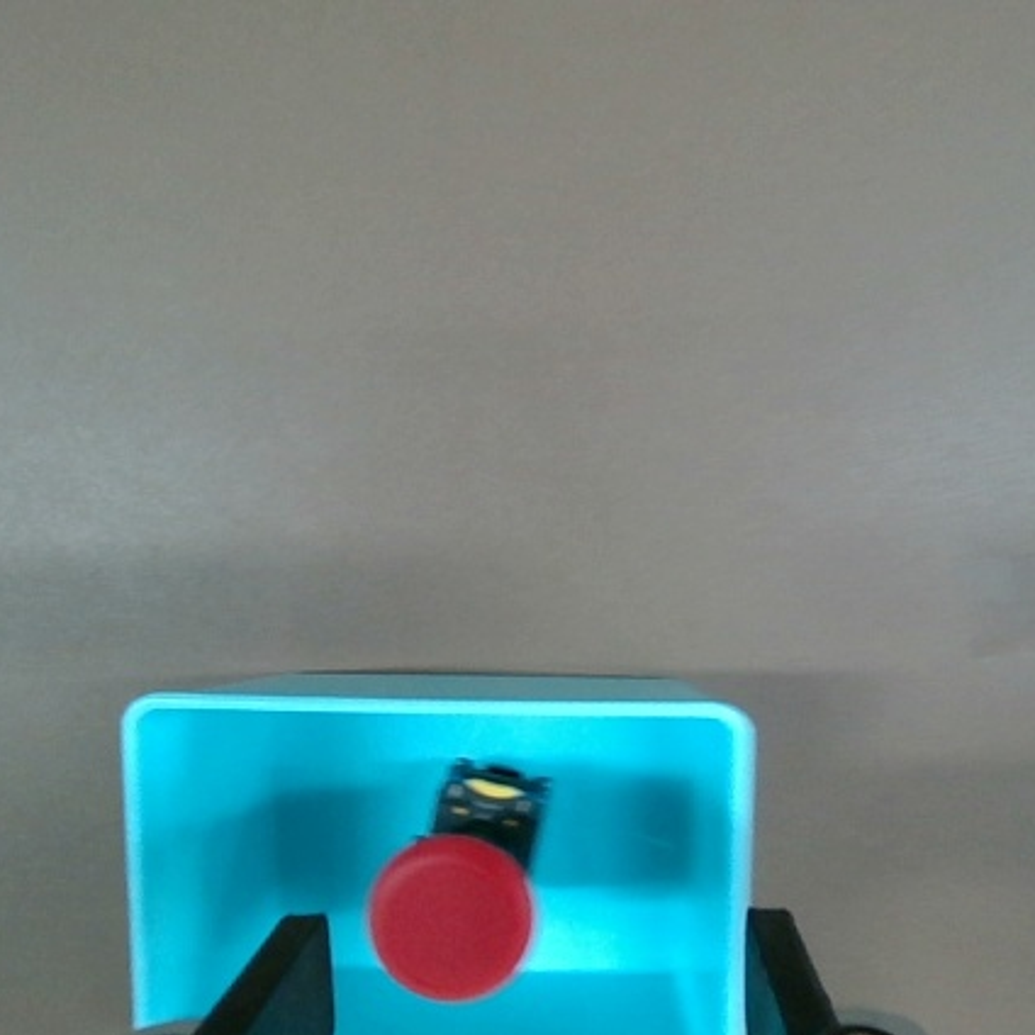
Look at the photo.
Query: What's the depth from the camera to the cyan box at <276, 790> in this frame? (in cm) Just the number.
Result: 28.4
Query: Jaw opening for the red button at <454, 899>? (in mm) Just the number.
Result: 36
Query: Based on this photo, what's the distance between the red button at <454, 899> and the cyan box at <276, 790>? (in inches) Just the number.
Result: 4.0
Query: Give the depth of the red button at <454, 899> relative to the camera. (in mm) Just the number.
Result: 209
